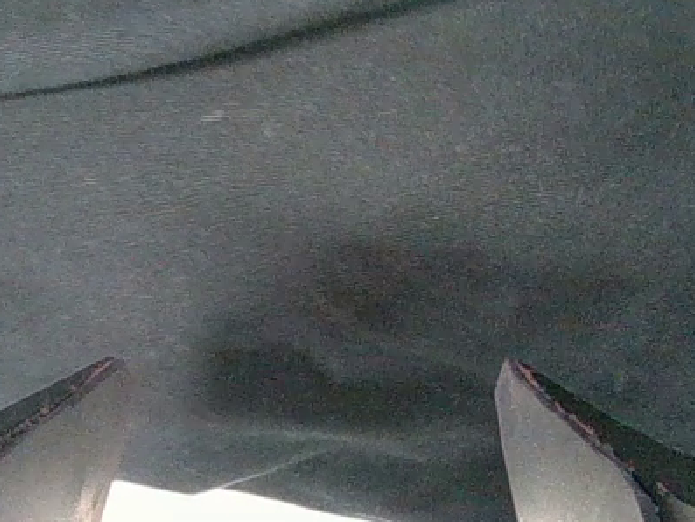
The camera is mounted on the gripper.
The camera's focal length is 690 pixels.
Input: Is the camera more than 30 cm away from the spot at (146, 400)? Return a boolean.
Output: false
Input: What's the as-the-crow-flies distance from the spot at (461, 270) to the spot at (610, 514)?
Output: 7.0 cm
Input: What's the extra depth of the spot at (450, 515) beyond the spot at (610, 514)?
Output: 8.9 cm
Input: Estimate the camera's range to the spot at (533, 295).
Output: 14.6 cm
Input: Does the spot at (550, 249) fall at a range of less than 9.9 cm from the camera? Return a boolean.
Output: false
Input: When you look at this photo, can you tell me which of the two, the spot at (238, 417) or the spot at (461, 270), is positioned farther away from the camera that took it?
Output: the spot at (238, 417)
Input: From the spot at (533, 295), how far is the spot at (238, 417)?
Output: 8.8 cm
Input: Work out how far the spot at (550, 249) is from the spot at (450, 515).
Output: 7.8 cm
